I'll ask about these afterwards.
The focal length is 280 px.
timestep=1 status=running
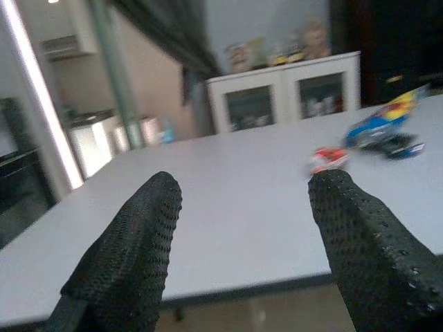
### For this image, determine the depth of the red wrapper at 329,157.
48.5 cm

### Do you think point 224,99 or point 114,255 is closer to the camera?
point 114,255

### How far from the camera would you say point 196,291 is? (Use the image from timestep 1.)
27.3 cm

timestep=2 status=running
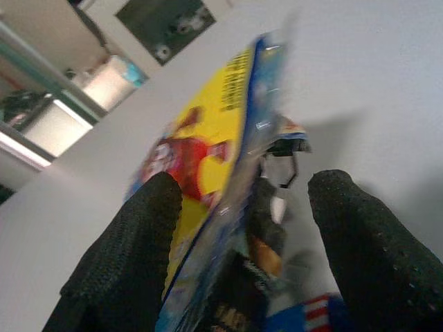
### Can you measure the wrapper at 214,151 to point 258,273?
4.9 cm

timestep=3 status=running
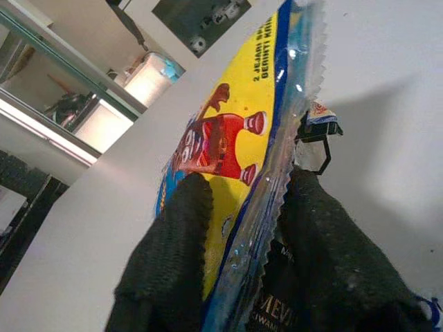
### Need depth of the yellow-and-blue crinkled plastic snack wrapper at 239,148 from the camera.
9.7 cm

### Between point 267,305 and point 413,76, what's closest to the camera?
point 267,305

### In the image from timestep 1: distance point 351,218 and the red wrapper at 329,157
43.9 cm

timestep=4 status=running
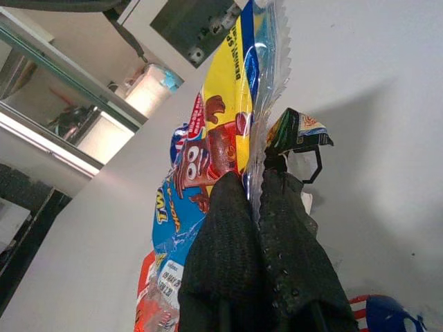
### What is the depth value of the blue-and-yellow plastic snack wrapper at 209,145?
12.6 cm

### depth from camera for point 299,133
11.5 cm

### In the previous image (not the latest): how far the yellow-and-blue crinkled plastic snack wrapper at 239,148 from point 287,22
4.6 cm

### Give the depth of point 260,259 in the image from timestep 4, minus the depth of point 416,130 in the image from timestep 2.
-6.0 cm

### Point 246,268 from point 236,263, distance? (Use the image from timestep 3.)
0.3 cm

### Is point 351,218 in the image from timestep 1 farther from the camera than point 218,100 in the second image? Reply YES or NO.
NO

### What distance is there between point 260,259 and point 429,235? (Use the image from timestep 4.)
7.0 cm

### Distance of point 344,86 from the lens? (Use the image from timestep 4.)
17.0 cm

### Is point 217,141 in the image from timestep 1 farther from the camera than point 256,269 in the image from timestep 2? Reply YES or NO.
YES

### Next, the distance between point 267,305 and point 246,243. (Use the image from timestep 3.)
2.0 cm

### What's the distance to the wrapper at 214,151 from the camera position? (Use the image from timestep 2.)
11.4 cm

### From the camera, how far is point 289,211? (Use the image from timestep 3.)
8.5 cm

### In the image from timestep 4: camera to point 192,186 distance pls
13.7 cm

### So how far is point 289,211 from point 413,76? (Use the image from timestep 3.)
10.0 cm

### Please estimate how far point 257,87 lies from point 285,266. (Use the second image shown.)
7.6 cm

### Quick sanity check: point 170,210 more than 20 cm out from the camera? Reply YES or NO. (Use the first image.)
NO

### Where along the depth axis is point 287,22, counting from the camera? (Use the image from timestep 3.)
9.5 cm

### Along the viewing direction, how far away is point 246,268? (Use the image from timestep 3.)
7.7 cm

